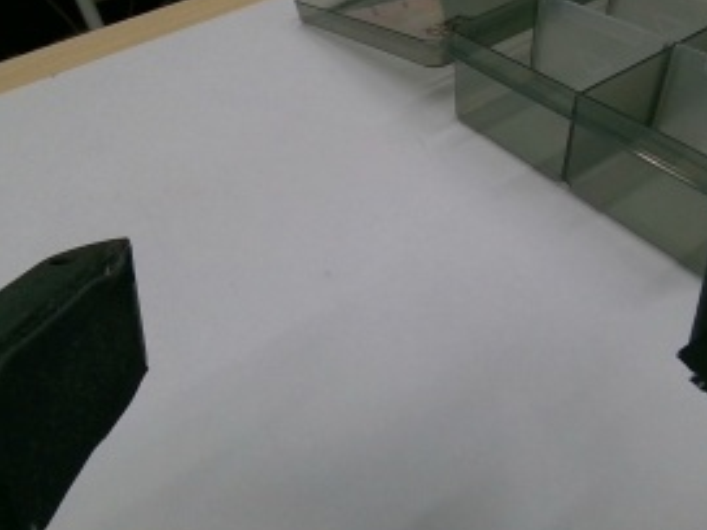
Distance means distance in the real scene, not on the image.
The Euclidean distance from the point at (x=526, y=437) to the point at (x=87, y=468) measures 12.0 cm.
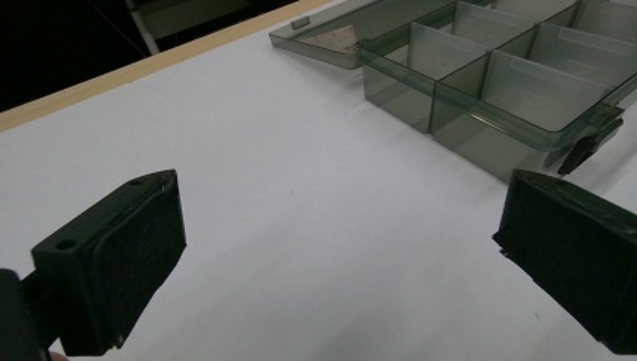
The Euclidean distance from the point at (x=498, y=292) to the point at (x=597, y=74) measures 15.4 cm.
